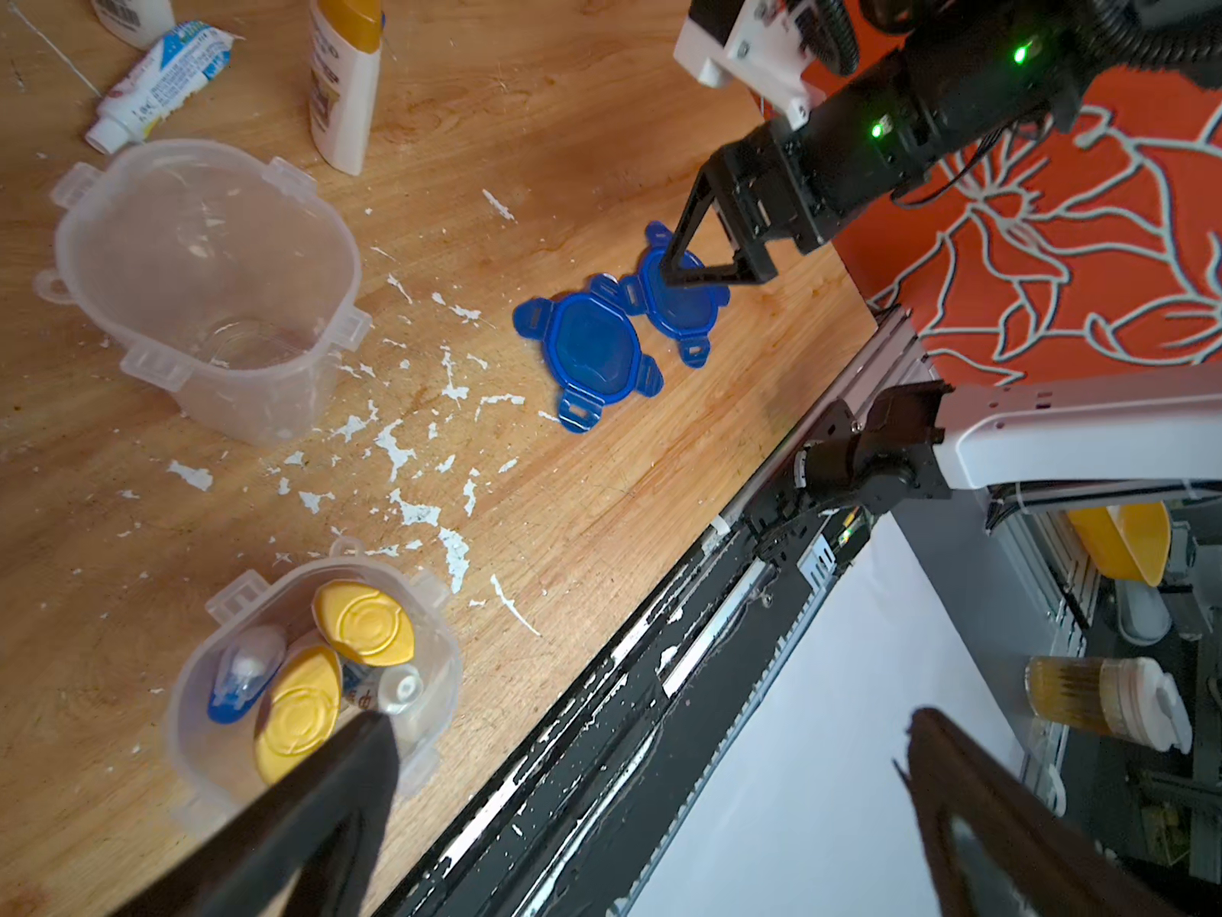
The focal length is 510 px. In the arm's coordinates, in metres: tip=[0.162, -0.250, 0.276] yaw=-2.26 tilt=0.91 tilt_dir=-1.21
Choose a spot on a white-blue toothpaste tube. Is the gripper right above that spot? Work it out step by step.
White-blue toothpaste tube: pixel (185, 59)
Spot straight below the gripper: (412, 646)
Error right in the image ≈ -0.158 m
Error up in the image ≈ 0.297 m
Image right, in the arm's axes = (cos(yaw), sin(yaw)) = (cos(-2.26), sin(-2.26)) = (-0.636, -0.772)
Image up, in the arm's axes = (-sin(yaw), cos(yaw)) = (0.772, -0.636)
Move = error right × image right + error up × image up = -0.158 × (-0.636, -0.772) + 0.297 × (0.772, -0.636) = (0.330, -0.067) m
Target = tip + move = (0.162, -0.250) + (0.330, -0.067) = (0.492, -0.317) m
Length of the move = √(0.330² + (-0.067)²) = 0.337 m
Lined up (within 0.02 m)? 0.337 ≥ 0.02, so no
